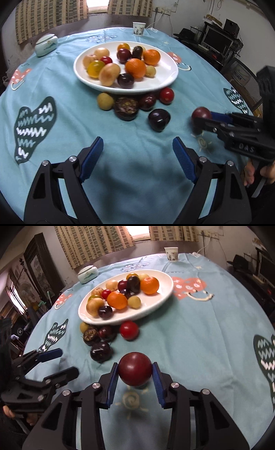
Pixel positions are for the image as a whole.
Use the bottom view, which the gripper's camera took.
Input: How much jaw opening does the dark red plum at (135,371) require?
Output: approx. 1.5 in
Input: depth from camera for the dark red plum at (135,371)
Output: approx. 3.9 in
